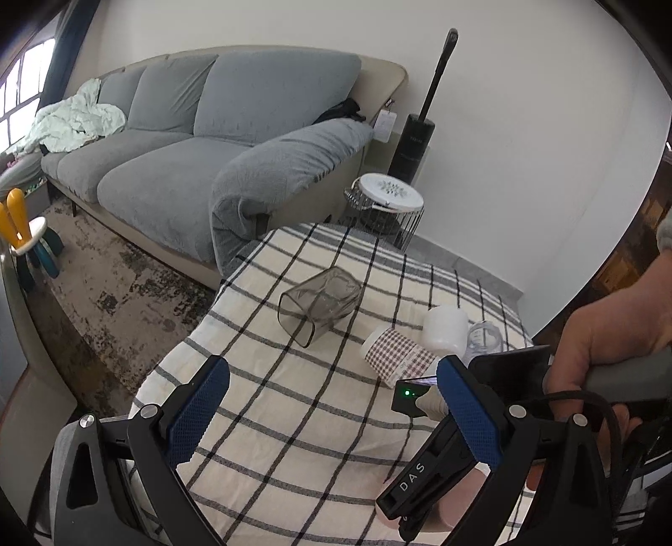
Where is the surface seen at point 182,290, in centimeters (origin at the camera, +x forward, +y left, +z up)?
(87.1, 57.8, -1.8)

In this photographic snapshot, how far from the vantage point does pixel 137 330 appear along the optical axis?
0.708m

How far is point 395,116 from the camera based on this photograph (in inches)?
34.36

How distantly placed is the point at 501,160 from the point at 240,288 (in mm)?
1250

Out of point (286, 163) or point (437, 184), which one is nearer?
point (286, 163)

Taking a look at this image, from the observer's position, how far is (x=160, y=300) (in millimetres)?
811

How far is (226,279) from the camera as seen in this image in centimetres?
36.0

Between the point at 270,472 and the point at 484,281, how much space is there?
5.029 ft

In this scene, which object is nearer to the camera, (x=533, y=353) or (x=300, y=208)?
(x=533, y=353)

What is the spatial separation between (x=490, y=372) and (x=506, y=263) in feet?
4.834

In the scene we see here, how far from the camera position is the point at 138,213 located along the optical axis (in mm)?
595

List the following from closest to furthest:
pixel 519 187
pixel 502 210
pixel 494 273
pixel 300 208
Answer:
1. pixel 300 208
2. pixel 519 187
3. pixel 502 210
4. pixel 494 273

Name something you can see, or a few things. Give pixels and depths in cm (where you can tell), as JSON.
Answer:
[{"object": "checked paper cup", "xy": [396, 357], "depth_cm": 27.6}, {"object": "wire side table", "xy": [384, 206]}, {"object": "clear bottle", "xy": [482, 336]}, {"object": "white cup", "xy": [444, 330], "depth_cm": 31.4}, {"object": "clear grey square container", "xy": [319, 307]}, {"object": "grey sofa", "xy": [201, 151], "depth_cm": 82.9}]

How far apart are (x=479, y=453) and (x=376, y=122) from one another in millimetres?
1110

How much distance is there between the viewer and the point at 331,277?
1.036ft

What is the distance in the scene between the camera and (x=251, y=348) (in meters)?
0.298

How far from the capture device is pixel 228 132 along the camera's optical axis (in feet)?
3.100

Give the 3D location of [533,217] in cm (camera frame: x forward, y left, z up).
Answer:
(102.5, -105.2, 35.5)
